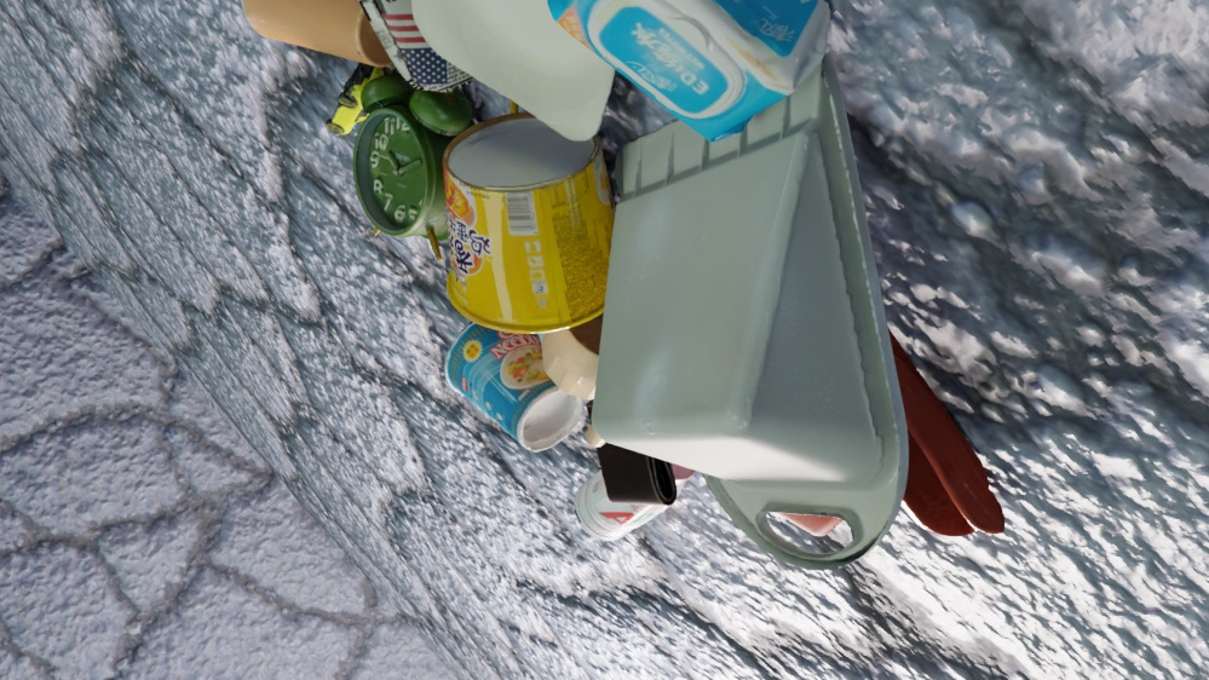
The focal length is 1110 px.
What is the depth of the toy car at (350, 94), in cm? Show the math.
Endpoints: (370, 65), (337, 134)
Physical size ~ 6.6 cm
Apparent size = sqrt((370 - 337)**2 + (134 - 65)**2) = 76 px
Depth = focal length * physical size / apparent size = 1110 * 6.6 / 76 = 96.4 cm
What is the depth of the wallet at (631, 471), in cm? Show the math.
Endpoints: (601, 473), (673, 473)
Physical size ~ 6.1 cm
Apparent size = 673 - 601 = 72 px
Depth = focal length * physical size / apparent size = 1110 * 6.1 / 72 = 94.0 cm
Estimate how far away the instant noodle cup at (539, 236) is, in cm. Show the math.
Endpoints: (525, 113), (525, 333)
Physical size ~ 15.5 cm
Apparent size = 333 - 113 = 220 px
Depth = focal length * physical size / apparent size = 1110 * 15.5 / 220 = 78.2 cm
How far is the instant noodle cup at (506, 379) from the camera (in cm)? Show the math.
Endpoints: (461, 333), (577, 429)
Physical size ~ 13.7 cm
Apparent size = sqrt((577 - 461)**2 + (429 - 333)**2) = 151 px
Depth = focal length * physical size / apparent size = 1110 * 13.7 / 151 = 100.7 cm
